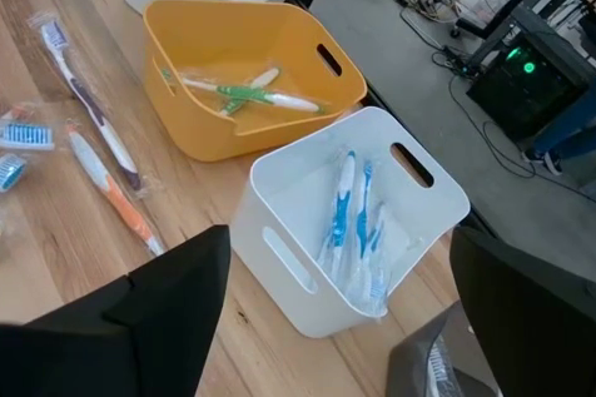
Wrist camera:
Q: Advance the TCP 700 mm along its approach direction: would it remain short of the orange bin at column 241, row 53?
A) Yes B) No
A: B) No
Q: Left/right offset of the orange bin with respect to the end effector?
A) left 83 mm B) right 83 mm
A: A) left 83 mm
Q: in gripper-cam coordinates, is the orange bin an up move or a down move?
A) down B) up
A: B) up
